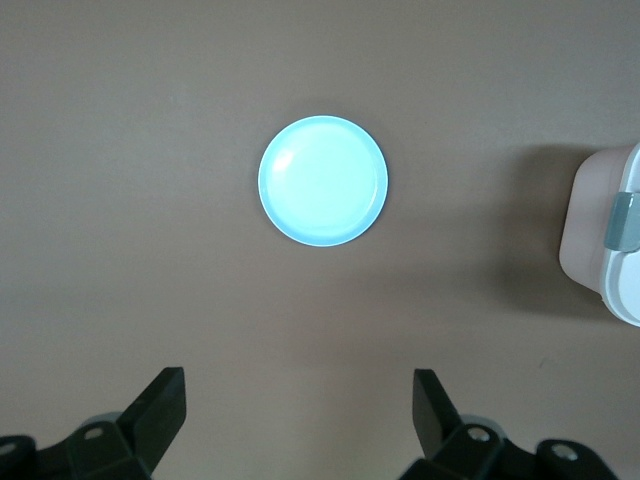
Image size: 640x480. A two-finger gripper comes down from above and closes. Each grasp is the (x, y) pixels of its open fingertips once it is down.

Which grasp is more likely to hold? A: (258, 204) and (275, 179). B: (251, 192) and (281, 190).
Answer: B

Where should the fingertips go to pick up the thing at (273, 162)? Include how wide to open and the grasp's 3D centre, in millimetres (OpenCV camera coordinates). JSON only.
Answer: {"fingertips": [[355, 166], [395, 166]], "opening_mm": 58, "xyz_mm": [76, -113, 566]}

